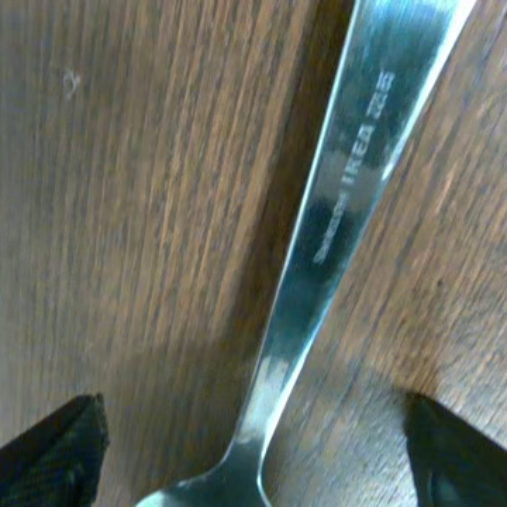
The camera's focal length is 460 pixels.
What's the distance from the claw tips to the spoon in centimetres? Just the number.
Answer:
7.6
